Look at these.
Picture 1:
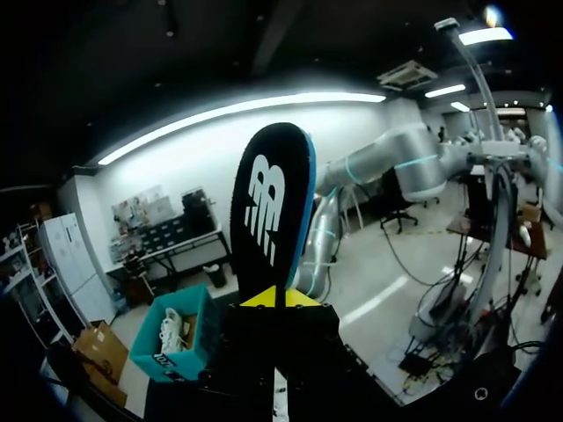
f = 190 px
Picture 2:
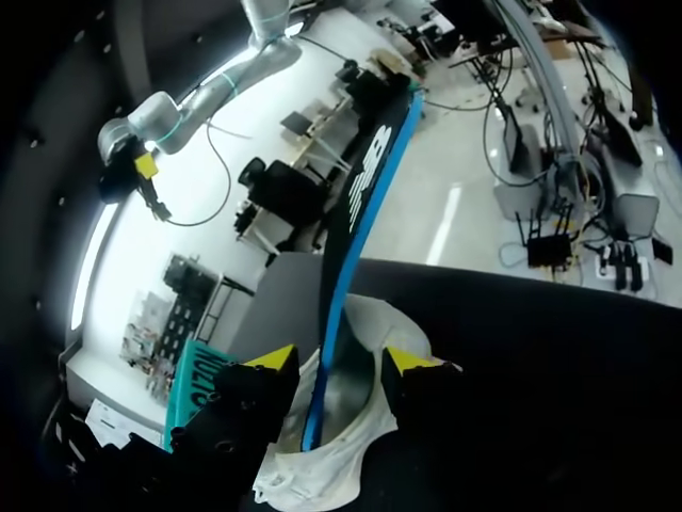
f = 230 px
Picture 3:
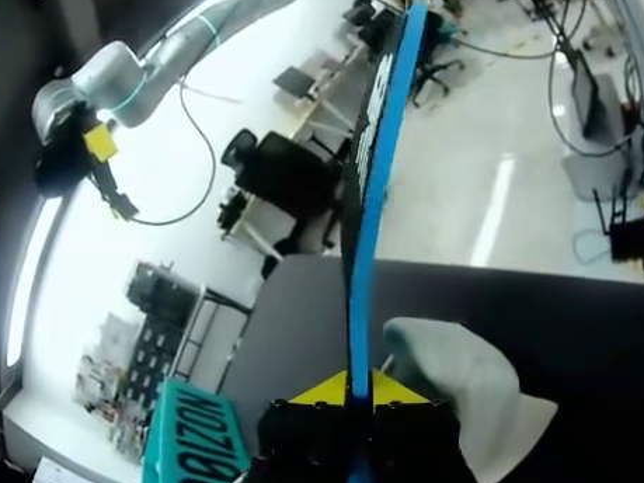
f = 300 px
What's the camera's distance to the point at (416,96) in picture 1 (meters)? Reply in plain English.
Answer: 3.24 metres from the camera.
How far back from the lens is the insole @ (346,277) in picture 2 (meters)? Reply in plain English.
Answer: Maybe 0.09 metres.
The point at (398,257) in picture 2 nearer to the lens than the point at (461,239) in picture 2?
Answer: no
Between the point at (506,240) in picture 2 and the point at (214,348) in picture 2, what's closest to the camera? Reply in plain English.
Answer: Should be the point at (506,240) in picture 2.
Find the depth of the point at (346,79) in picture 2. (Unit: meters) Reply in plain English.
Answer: That's 2.38 metres.
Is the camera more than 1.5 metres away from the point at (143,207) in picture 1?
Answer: yes
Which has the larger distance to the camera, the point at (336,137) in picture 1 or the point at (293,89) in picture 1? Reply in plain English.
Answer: The point at (336,137) in picture 1 lies farther out.
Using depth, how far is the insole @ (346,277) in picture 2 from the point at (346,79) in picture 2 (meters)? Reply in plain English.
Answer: That's roughly 3.42 metres.
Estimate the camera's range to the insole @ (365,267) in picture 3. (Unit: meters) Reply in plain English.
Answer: 0.09 metres, roughly.
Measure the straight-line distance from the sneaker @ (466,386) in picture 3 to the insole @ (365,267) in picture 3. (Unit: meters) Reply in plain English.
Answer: It's about 0.08 metres.
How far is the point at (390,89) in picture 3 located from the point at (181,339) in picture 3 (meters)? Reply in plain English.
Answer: It comes to 2.70 metres.
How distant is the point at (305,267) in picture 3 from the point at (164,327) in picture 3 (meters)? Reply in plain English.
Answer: Looks like 2.24 metres.
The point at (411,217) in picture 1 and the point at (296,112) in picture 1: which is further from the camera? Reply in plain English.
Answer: It's the point at (296,112) in picture 1.
